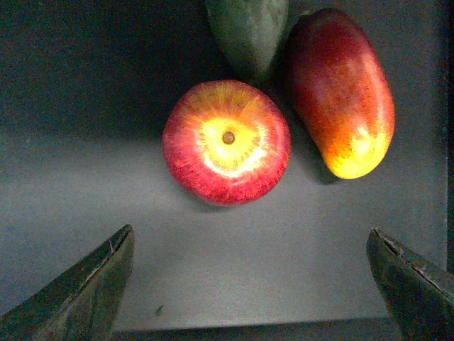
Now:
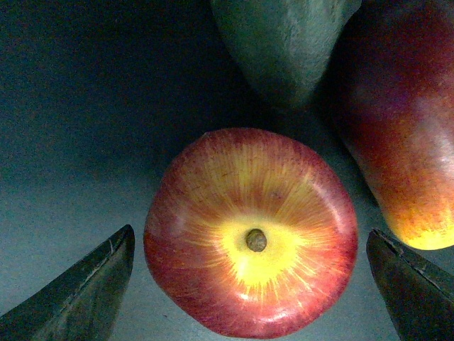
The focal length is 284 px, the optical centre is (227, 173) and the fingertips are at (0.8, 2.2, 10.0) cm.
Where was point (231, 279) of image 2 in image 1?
[213, 154]
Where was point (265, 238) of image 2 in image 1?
[234, 136]
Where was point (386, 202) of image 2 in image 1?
[320, 142]
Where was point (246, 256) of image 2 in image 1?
[222, 146]
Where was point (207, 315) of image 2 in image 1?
[198, 177]
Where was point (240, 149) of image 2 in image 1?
[220, 83]
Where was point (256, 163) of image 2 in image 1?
[228, 89]
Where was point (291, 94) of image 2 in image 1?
[255, 68]
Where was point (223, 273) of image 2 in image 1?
[209, 150]
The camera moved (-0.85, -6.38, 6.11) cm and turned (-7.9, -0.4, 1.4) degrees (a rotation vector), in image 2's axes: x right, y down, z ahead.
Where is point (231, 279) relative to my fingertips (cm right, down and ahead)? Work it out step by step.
Match in image 1: (213, 154)
Lens distortion: small
With the camera's turn undone = (213, 154) rotated by (7.9, 0.4, -1.4) degrees = (214, 114)
Parallax in y = 114 − 279 = -165 px
Pixels from centre = 114 − 173 = -59 px
Depth = (focal length × move down − pixels from centre × move ahead) / parallax = (284 × (-6.38) − (-59) × 6.11) / (-165) = (-1811.92 − (-360.49)) / (-165) = -1451.43 / (-165) = 8.8 cm
Right of the camera = (x − centre x) × depth / focal length = (231 − 227) × 8.8 / 284 = 0.1 cm
Down from the camera = (y − centre y) × depth / focal length = (279 − 173) × 8.8 / 284 = 3.3 cm
Offset = (right, down, depth) − fingertips = (0.1, 3.3, 8.8) − (0.8, 2.2, 10.0) = (-0.7, 1.1, -1.2) cm
Between the fingers? yes
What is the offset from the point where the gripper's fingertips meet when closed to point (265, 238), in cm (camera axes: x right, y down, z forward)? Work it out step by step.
Match in image 1: (234, 136)
Lens distortion: small
With the camera's turn undone = (234, 136) rotated by (7.9, 0.4, -1.4) degrees = (235, 95)
Parallax in y = 95 − 238 = -143 px
Pixels from centre = 95 − 173 = -78 px
Depth = (focal length × move down − pixels from centre × move ahead) / parallax = (284 × (-6.38) − (-78) × 6.11) / (-143) = (-1811.92 − (-476.58)) / (-143) = -1335.34 / (-143) = 9.3 cm
Right of the camera = (x − centre x) × depth / focal length = (265 − 227) × 9.3 / 284 = 1.2 cm
Down from the camera = (y − centre y) × depth / focal length = (238 − 173) × 9.3 / 284 = 2.1 cm
Offset = (right, down, depth) − fingertips = (1.2, 2.1, 9.3) − (0.8, 2.2, 10.0) = (0.4, -0.1, -0.7) cm
Between the fingers? yes
